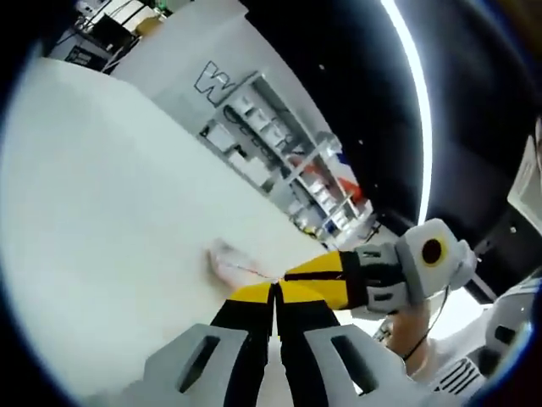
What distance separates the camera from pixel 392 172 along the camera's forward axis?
10.314ft

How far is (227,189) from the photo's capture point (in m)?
0.552

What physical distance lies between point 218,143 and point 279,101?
1080 mm

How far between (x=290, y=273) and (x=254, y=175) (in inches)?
105.95

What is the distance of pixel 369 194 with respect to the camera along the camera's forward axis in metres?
4.606

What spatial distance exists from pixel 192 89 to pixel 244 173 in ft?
5.094

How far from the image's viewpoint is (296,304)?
0.256 feet

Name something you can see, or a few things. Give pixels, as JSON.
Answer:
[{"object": "clear resealable bag", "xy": [227, 261]}, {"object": "white table", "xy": [102, 211]}]

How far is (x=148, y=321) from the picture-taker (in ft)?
0.234

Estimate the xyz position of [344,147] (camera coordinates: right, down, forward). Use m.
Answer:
(1.605, -1.272, 3.783)

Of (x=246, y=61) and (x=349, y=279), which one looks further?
(x=246, y=61)

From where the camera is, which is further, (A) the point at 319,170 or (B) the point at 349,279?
(A) the point at 319,170

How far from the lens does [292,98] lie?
285.4cm

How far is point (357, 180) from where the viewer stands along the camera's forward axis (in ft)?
14.595

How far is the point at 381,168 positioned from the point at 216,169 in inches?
146.72

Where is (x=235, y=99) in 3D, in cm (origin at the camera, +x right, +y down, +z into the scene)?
(-51.3, -136.3, 205.4)

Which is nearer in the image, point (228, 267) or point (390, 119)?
point (228, 267)

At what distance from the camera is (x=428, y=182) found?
2.014 metres
